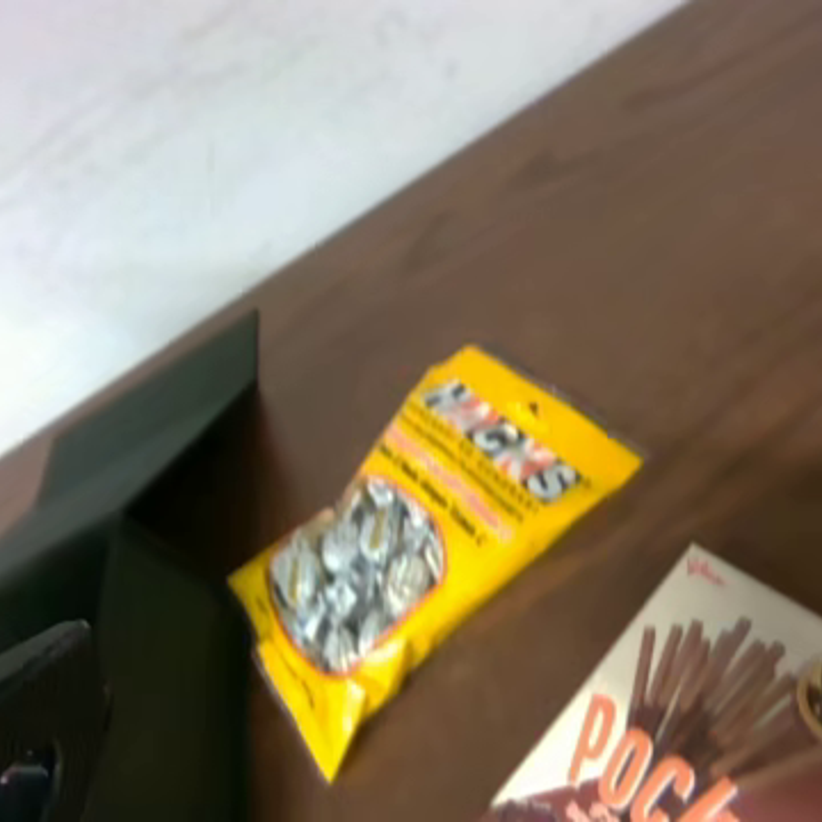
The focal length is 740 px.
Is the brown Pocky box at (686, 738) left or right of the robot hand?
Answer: right
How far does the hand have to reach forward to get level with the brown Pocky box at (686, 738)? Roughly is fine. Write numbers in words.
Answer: seventy-six millimetres
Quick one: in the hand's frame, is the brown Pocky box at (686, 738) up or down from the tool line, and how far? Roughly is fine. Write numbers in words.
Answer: down ninety-seven millimetres
